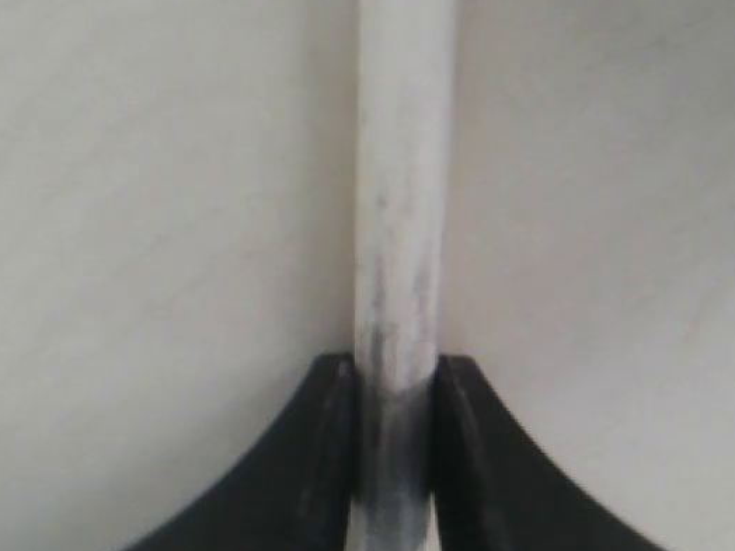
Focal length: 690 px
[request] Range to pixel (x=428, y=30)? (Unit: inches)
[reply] 3.7
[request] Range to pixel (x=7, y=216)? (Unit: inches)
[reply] 4.7
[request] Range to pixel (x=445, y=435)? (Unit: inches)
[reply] 4.0
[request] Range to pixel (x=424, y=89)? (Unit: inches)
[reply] 3.8
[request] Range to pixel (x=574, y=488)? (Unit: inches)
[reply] 3.1
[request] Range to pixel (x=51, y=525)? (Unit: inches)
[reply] 5.6
